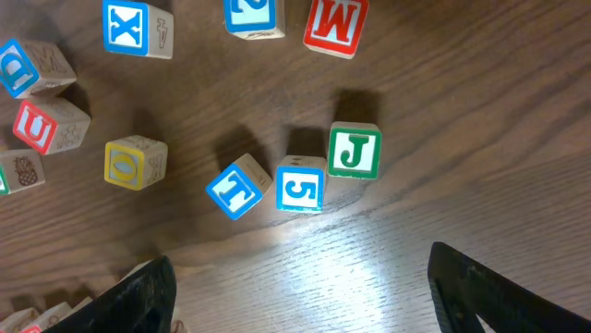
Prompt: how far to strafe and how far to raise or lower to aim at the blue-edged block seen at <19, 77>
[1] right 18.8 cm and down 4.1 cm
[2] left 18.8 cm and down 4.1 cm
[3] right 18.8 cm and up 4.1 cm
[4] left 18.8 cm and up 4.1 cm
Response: [4]

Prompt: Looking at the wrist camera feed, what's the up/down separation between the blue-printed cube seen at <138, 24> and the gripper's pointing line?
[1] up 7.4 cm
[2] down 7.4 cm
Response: [1]

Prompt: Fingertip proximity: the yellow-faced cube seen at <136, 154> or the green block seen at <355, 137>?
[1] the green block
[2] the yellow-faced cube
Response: [1]

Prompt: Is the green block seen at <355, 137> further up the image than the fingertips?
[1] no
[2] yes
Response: [2]

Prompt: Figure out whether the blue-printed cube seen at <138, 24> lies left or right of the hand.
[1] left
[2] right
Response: [1]

